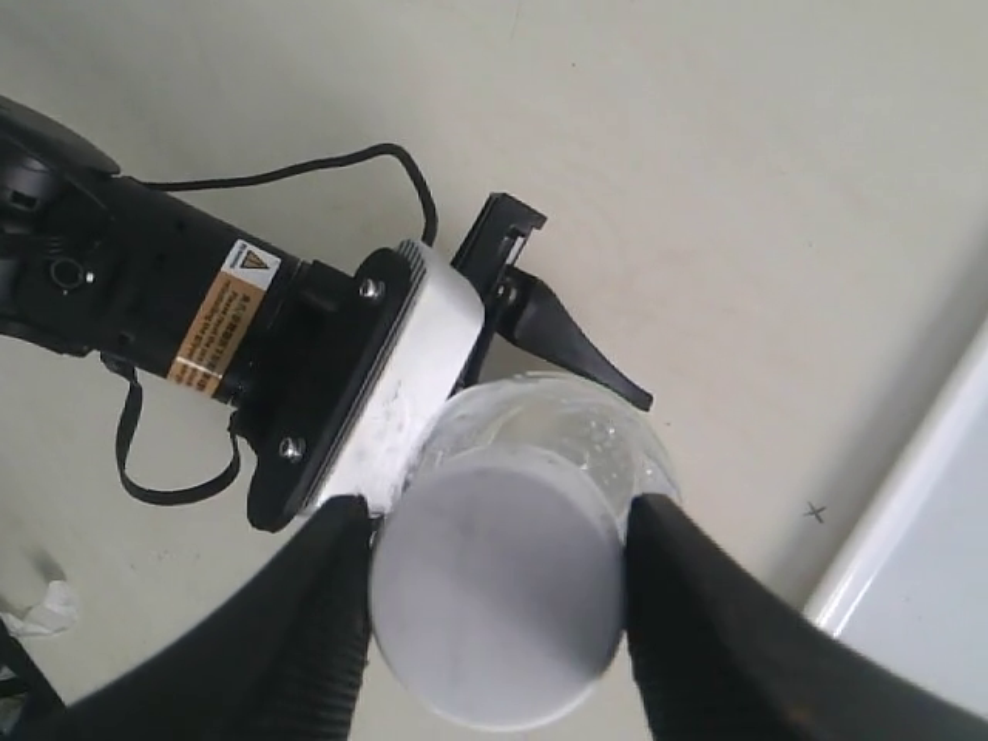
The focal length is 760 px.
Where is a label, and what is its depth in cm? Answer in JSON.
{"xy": [235, 297], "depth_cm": 24.5}
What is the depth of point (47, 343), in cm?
24.4
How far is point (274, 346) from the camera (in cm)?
24.8
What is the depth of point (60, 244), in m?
0.231
